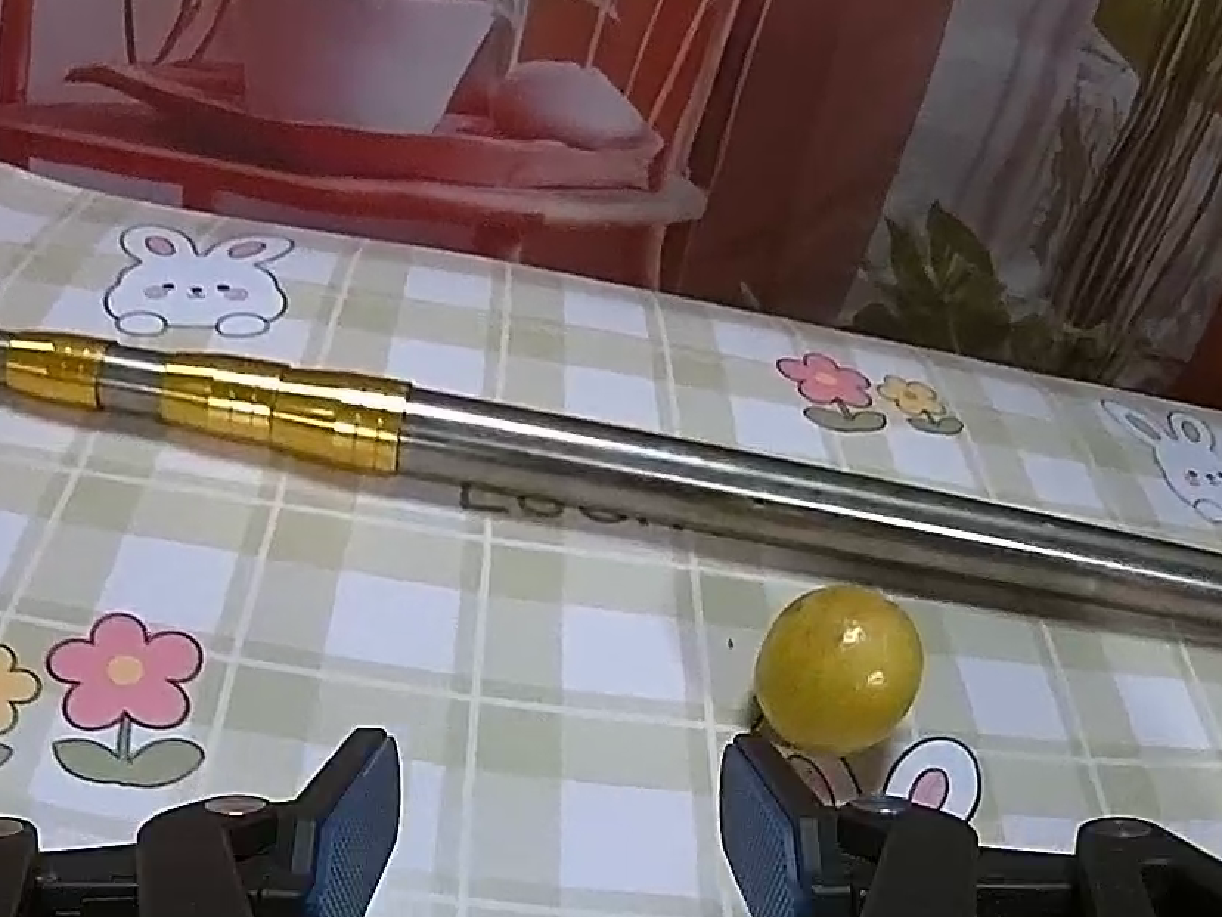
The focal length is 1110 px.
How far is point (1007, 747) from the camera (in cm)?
30.4
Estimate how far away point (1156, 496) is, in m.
0.424
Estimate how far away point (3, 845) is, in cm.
8.6
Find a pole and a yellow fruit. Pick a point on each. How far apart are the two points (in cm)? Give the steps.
Pole: at (872, 516), depth ≈ 33.8 cm
Yellow fruit: at (839, 688), depth ≈ 26.8 cm
Offset in the image plane ≈ 5.1 cm
Depth offset = 33.8 - 26.8 = 7.0 cm
Total distance = sqrt(offset in the image plane^2 + depth offset^2) = sqrt(5.1^2 + 7.0^2) = 8.7 cm
